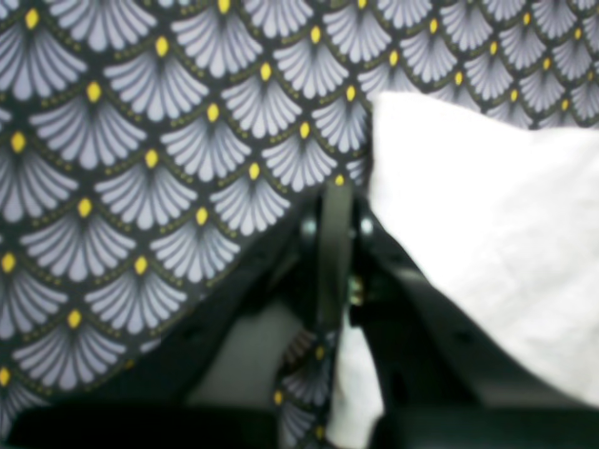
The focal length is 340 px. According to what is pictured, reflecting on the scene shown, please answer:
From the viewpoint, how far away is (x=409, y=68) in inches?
6.14

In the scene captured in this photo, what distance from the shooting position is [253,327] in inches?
3.01

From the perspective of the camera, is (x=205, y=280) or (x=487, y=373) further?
(x=205, y=280)

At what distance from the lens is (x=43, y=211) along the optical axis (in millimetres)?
123

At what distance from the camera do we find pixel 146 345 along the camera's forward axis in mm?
135

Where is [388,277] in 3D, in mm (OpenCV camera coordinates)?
(21, 13, 79)

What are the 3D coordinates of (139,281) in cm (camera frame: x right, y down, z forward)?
(-6.0, 2.2, 13.3)

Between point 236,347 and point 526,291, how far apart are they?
0.153 meters

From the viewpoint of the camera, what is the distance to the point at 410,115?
5.67 inches

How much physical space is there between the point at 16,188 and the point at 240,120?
7.9 cm

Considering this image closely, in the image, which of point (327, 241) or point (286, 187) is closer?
point (327, 241)

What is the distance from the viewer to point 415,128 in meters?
0.144

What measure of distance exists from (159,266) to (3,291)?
0.049 meters

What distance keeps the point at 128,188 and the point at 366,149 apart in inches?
3.86

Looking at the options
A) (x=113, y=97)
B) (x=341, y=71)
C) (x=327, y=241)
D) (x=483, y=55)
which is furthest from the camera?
(x=483, y=55)

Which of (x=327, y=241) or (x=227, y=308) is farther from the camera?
(x=327, y=241)

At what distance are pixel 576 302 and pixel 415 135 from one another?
0.128 m

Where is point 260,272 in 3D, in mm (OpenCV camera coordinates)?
(-9, 12, 83)

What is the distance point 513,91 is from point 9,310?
0.244m

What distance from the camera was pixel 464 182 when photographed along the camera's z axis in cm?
14.8

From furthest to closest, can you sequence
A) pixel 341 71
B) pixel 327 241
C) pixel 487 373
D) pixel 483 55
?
pixel 483 55 > pixel 341 71 > pixel 327 241 > pixel 487 373

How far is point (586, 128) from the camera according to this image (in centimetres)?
19.3

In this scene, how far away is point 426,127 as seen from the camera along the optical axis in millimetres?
145
